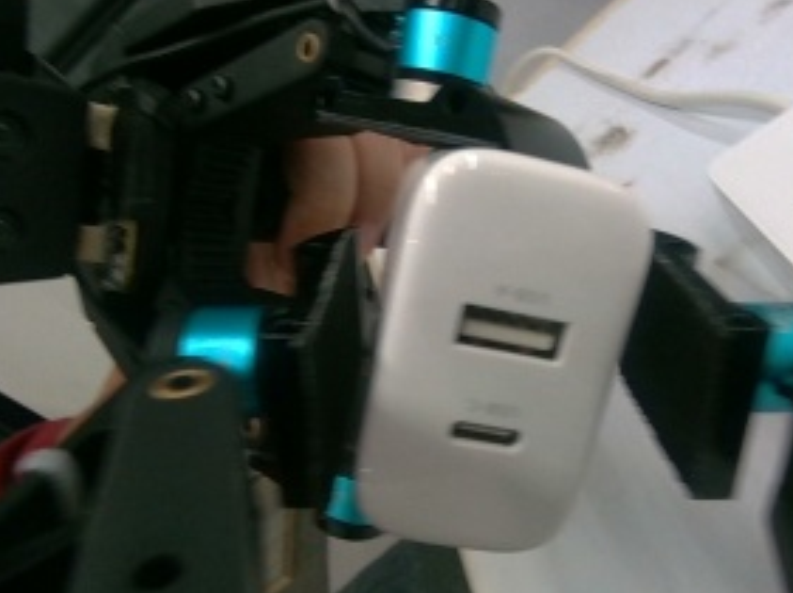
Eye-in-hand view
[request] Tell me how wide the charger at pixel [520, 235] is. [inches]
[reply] 1.3 in
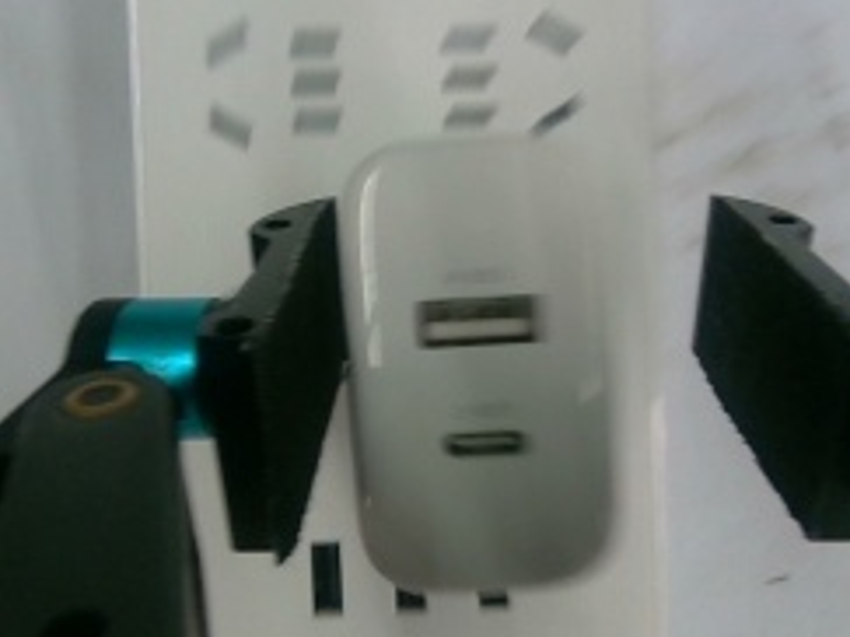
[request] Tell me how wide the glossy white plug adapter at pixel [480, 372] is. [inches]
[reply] 1.4 in
